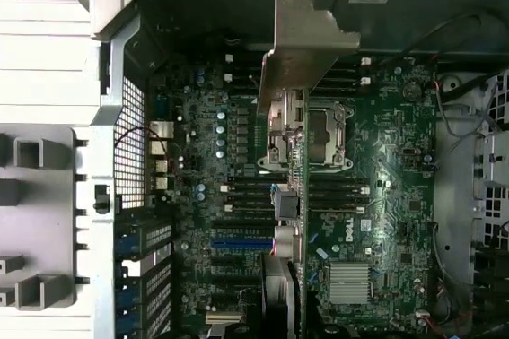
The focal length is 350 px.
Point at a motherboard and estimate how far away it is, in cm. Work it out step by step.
Pixel: (356, 169)
Edge pixels: (159, 196), (433, 191)
Span in pixels = √((433 − 159)² + (196 − 191)²) = 274 px
Physical span ≈ 29.7 cm
Distance = focal length × physical span / span in pixels = 350 × 29.7 / 274 = 37.9 cm
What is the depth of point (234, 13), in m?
0.304
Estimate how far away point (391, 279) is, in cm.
38.9
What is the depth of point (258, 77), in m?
0.378
